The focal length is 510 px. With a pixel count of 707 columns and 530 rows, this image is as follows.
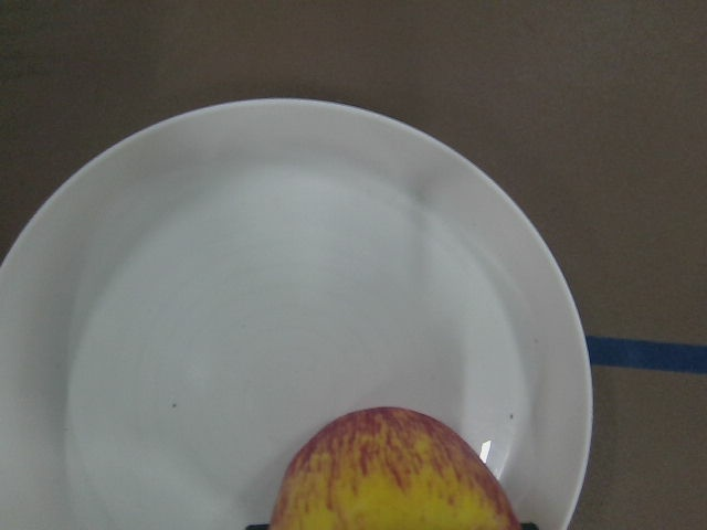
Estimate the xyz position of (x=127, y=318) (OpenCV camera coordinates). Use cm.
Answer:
(-7.1, 1.6, 16.1)

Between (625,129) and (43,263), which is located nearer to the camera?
(43,263)

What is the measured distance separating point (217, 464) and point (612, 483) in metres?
0.13

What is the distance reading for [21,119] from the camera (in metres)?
0.17

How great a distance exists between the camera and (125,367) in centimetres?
16.2

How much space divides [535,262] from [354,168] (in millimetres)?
63

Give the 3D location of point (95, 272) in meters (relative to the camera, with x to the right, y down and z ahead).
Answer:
(-0.079, 0.001, 0.157)

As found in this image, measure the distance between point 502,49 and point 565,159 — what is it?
0.04 meters

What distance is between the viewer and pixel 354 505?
114 millimetres

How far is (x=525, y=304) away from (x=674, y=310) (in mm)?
58

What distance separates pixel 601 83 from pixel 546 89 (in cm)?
1.9

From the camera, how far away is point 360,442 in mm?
132

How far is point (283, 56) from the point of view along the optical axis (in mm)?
168

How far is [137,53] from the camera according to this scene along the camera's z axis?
6.52 inches

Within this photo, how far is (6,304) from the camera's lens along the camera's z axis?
5.85 inches

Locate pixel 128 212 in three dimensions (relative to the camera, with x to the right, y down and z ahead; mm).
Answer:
(-68, -17, 156)

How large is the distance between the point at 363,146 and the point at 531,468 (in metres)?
0.12

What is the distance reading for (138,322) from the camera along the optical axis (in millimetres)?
162

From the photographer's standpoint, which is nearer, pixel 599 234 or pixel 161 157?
pixel 161 157

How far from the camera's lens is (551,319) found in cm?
15.9
